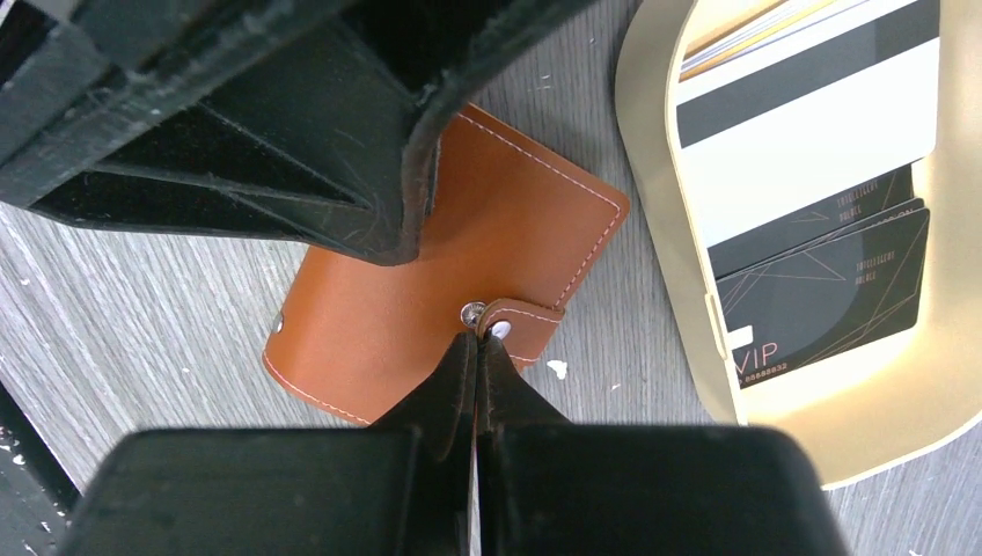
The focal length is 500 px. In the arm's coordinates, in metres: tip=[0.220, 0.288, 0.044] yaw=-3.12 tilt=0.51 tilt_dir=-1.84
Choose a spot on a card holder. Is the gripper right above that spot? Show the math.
Card holder: pixel (522, 222)
Going straight down, the gripper lands at: (461, 300)
Offset right in the picture ≈ 0.015 m
Offset up in the picture ≈ 0.036 m
Picture right, in the arm's axes = (cos(yaw), sin(yaw)) = (cos(-3.12), sin(-3.12)) = (-1.000, -0.022)
Picture up, in the arm's axes = (-sin(yaw), cos(yaw)) = (0.022, -1.000)
Move = offset right · picture right + offset up · picture up = 0.015 · (-1.000, -0.022) + 0.036 · (0.022, -1.000) = (-0.014, -0.036) m
Target = tip + move = (0.220, 0.288) + (-0.014, -0.036) = (0.206, 0.252) m
Distance to move = √((-0.014)² + (-0.036)²) = 0.039 m
Lined up (within 0.02 m)? 0.039 ≥ 0.02, so no
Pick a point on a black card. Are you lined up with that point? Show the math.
Black card: pixel (829, 298)
Going straight down, the gripper lands at: (461, 300)
Offset right in the picture ≈ 0.138 m
Offset up in the picture ≈ -0.002 m
Picture right, in the arm's axes = (cos(yaw), sin(yaw)) = (cos(-3.12), sin(-3.12)) = (-1.000, -0.022)
Picture up, in the arm's axes = (-sin(yaw), cos(yaw)) = (0.022, -1.000)
Move = offset right · picture right + offset up · picture up = 0.138 · (-1.000, -0.022) + (-0.002) · (0.022, -1.000) = (-0.138, -0.001) m
Target = tip + move = (0.220, 0.288) + (-0.138, -0.001) = (0.082, 0.287) m
Distance to move = √((-0.138)² + (-0.001)²) = 0.138 m
Lined up (within 0.02 m)? 0.138 ≥ 0.02, so no
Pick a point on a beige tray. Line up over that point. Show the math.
Beige tray: pixel (885, 400)
Going straight down, the gripper lands at: (461, 300)
Offset right in the picture ≈ 0.169 m
Offset up in the picture ≈ -0.046 m
Picture right, in the arm's axes = (cos(yaw), sin(yaw)) = (cos(-3.12), sin(-3.12)) = (-1.000, -0.022)
Picture up, in the arm's axes = (-sin(yaw), cos(yaw)) = (0.022, -1.000)
Move = offset right · picture right + offset up · picture up = 0.169 · (-1.000, -0.022) + (-0.046) · (0.022, -1.000) = (-0.170, 0.042) m
Target = tip + move = (0.220, 0.288) + (-0.170, 0.042) = (0.050, 0.330) m
Distance to move = √((-0.170)² + 0.042²) = 0.175 m
Lined up before the move (within 0.02 m)? 0.175 ≥ 0.02, so no
